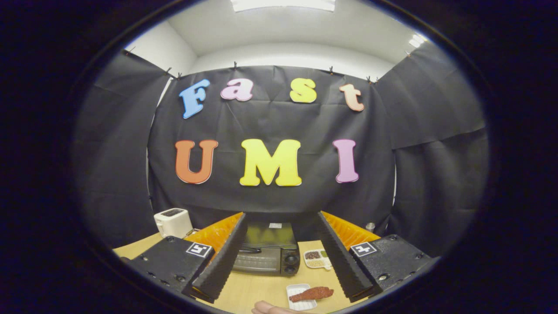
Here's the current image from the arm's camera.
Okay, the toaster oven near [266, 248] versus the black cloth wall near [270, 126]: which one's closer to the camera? The toaster oven
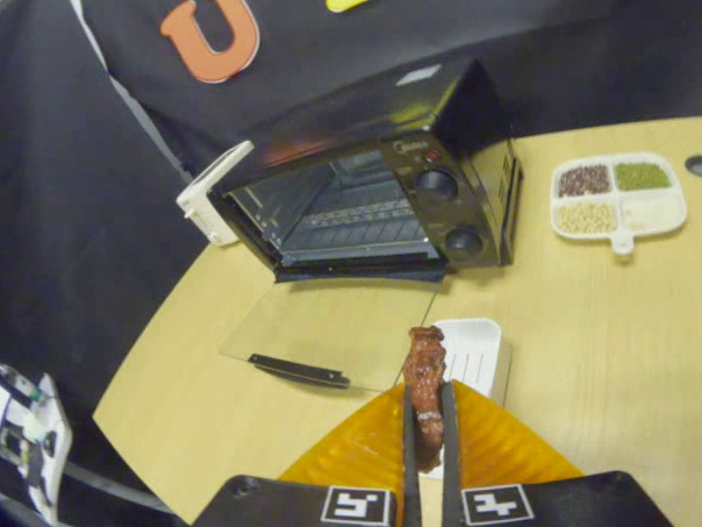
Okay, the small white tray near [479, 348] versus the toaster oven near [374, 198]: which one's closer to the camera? The small white tray
